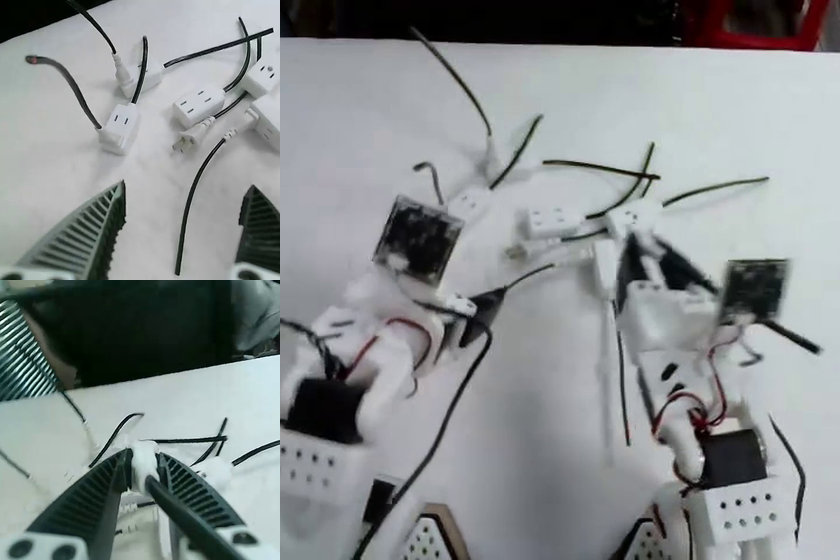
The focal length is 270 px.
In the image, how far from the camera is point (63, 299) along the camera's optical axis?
492 mm

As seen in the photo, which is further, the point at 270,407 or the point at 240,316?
the point at 240,316

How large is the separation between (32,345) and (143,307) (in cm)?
52.5

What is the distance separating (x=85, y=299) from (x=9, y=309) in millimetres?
504

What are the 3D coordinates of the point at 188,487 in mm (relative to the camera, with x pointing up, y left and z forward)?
(-26, -18, 103)

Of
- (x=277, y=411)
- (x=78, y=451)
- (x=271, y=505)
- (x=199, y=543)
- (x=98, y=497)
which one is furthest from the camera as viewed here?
(x=78, y=451)

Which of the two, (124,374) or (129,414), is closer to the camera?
(129,414)

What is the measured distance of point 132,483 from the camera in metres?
0.127

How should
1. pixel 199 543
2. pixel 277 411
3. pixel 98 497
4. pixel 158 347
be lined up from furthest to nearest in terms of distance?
1. pixel 158 347
2. pixel 277 411
3. pixel 98 497
4. pixel 199 543

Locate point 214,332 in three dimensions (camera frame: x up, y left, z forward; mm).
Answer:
(181, -155, 556)

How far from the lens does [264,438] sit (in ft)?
1.012

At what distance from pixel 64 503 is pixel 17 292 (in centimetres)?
52.2

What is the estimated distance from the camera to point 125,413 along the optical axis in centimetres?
43.2

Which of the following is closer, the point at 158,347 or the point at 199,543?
the point at 199,543

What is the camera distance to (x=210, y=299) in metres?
0.495

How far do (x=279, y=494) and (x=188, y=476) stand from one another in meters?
0.189

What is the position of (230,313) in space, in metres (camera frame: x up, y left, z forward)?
(0.209, -0.178, 0.525)

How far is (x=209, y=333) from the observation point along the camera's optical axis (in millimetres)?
553

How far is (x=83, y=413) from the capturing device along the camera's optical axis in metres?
0.471

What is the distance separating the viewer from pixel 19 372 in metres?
0.888

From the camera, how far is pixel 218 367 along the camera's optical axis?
17.64 inches

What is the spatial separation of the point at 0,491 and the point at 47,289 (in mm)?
347
